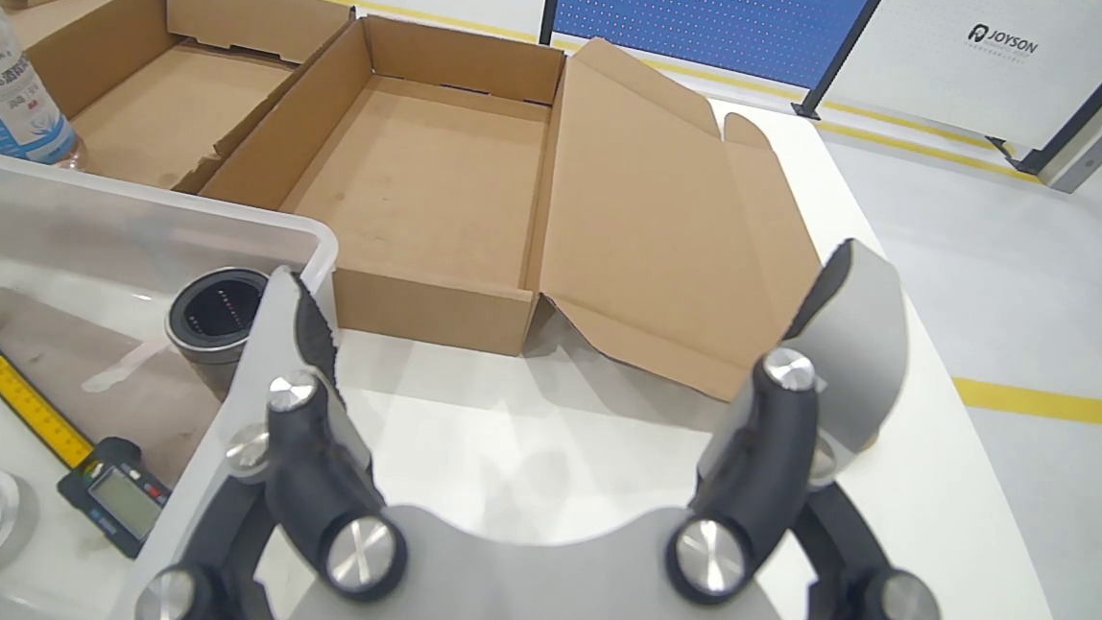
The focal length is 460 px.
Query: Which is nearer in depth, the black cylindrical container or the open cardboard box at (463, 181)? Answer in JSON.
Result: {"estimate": "black cylindrical container"}
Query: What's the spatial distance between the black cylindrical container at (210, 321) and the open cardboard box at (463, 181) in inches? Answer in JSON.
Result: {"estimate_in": 8.9}
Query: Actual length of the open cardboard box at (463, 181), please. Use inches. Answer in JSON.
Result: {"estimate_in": 18.9}
